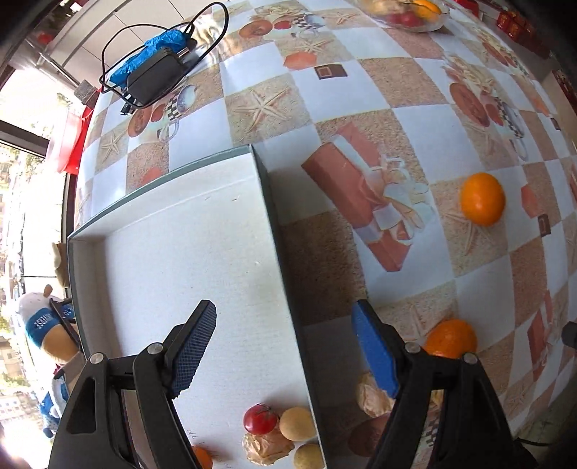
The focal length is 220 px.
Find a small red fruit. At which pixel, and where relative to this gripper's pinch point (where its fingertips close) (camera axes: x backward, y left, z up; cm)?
(260, 418), offset (2.0, 1.5, -7.6)

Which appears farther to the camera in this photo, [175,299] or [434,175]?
[175,299]

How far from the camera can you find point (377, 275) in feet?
0.411

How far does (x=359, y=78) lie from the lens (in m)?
0.136

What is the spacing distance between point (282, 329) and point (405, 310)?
79 millimetres

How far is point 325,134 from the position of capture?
0.138 m

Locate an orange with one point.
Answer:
(202, 458)

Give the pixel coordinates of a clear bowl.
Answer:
(432,23)

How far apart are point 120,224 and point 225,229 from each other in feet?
0.352

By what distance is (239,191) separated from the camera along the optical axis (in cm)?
14.5

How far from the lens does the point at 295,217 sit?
138 mm

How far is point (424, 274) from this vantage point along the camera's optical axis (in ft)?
0.389

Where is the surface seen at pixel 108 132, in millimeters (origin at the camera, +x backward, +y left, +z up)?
(-196, 233, 151)

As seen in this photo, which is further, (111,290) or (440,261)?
(111,290)

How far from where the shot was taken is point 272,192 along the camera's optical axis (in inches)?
5.63

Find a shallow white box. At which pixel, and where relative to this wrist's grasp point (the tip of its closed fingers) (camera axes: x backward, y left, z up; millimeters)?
(180, 252), offset (-19, 75, 30)

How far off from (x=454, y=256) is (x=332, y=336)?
9.7 centimetres

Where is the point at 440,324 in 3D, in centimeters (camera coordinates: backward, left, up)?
(-10.4, -9.5, -4.8)

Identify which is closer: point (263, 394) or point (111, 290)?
point (263, 394)

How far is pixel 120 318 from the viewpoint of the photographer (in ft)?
0.519

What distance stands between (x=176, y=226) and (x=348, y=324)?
5.45 inches

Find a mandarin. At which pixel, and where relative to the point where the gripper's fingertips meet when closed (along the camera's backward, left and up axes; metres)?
[450, 337], offset (0.040, -0.095, -0.017)

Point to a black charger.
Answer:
[155, 72]
